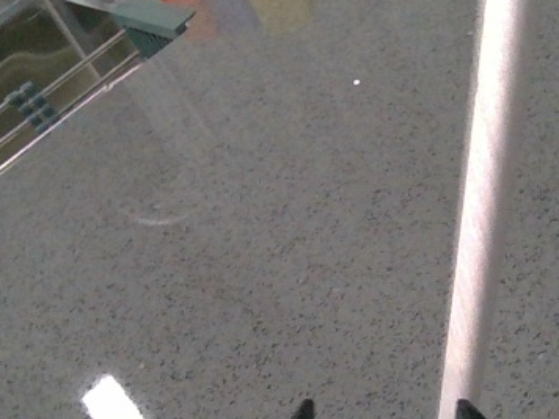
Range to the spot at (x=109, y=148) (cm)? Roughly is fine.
60
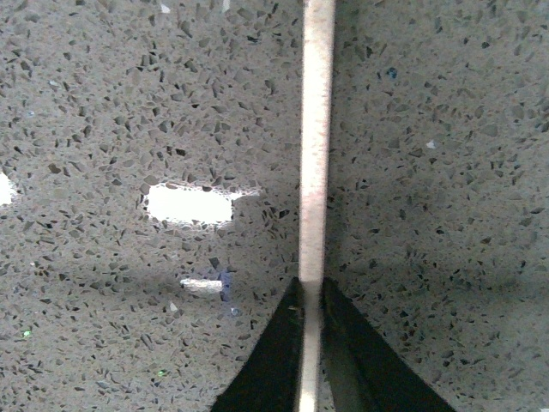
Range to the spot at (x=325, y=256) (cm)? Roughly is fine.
10
